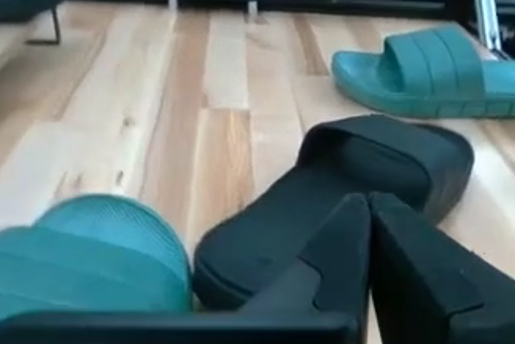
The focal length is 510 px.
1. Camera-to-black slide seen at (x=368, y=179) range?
33.3 cm
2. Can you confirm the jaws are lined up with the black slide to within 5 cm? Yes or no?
No
